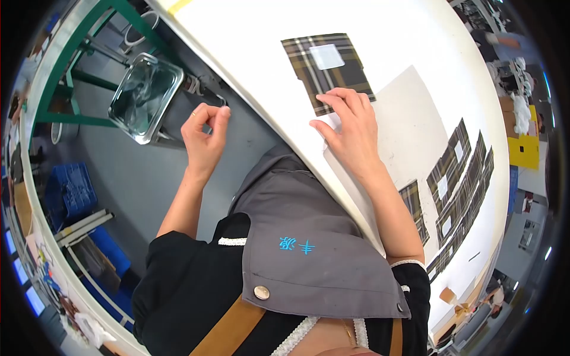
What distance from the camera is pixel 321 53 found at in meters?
0.284

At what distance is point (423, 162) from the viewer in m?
0.345

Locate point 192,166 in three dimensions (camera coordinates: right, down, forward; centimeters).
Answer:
(-14.7, -1.3, 27.7)

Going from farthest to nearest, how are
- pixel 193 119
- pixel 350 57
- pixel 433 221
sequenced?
pixel 433 221, pixel 350 57, pixel 193 119

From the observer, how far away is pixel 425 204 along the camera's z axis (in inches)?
14.17

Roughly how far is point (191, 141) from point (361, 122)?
24.8cm

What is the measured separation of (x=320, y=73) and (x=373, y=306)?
1.170 feet

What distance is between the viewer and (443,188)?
36.3cm

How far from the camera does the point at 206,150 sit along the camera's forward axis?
259mm

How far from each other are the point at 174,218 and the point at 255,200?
0.166 meters

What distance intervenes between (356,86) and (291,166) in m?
0.269

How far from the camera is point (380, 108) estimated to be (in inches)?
12.33

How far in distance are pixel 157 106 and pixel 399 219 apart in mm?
704

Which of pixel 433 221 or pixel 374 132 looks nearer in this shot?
pixel 374 132

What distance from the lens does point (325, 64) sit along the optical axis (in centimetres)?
28.8

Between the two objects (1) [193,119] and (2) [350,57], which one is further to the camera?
(2) [350,57]

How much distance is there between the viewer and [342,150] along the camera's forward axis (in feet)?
0.843

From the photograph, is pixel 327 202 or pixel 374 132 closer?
pixel 374 132

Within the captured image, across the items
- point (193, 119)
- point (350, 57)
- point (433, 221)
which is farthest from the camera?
point (433, 221)

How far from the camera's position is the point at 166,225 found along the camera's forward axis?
0.942ft

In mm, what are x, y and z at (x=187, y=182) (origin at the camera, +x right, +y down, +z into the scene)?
(-159, 13, 281)

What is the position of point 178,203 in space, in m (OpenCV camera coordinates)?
(-0.180, 0.052, 0.283)

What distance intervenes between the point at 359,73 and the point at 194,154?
1.115ft
